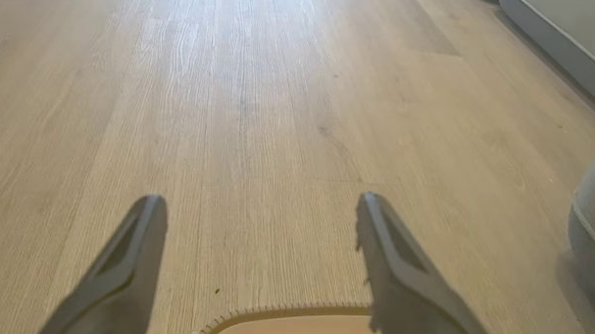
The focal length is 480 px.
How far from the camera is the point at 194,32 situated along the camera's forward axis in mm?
1249

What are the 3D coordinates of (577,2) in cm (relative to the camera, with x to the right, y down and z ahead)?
(79.5, -47.0, 136.5)

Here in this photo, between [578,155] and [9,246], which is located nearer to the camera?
[9,246]

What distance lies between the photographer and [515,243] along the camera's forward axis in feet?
2.76

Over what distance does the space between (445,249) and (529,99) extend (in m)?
0.70

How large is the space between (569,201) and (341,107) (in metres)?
0.50

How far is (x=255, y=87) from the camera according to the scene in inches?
42.88

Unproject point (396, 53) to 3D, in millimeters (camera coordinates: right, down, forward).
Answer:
(280, -327, 1372)

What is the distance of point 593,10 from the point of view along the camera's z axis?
130.7cm

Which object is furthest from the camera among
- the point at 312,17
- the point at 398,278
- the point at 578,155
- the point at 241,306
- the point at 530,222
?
the point at 312,17

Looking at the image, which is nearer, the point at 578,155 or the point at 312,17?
the point at 578,155

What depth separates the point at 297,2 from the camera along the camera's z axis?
5.088 ft

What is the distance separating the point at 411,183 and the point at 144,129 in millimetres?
517

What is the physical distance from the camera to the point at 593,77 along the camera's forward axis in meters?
1.30

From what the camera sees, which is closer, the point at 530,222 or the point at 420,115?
the point at 530,222

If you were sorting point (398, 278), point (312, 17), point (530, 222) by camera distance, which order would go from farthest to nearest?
point (312, 17)
point (530, 222)
point (398, 278)

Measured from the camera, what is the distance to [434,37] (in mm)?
1517

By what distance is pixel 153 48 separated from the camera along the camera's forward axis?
3.772ft

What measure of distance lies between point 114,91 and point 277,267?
1.764 ft

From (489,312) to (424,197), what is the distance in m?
0.24

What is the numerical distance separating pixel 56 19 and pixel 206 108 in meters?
0.53

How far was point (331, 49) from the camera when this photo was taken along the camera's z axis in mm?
1320

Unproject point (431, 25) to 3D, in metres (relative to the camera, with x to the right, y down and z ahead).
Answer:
(0.444, -0.473, 1.598)
